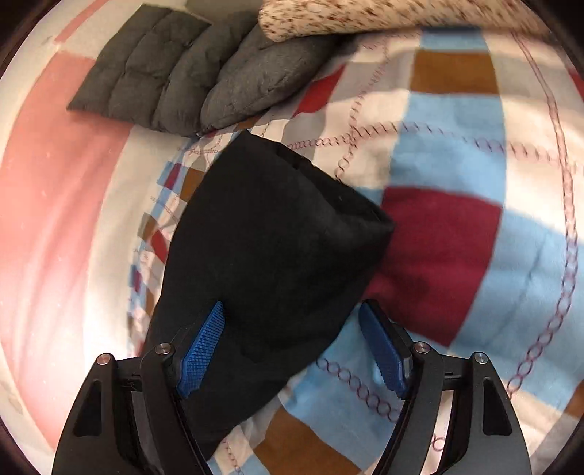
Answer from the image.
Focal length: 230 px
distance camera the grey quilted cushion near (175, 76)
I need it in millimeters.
344 mm
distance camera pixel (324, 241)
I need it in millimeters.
90 mm
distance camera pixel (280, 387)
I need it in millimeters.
118 mm
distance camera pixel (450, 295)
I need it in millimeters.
75 mm
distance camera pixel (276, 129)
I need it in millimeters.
228 mm
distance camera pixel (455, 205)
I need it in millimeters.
82 mm
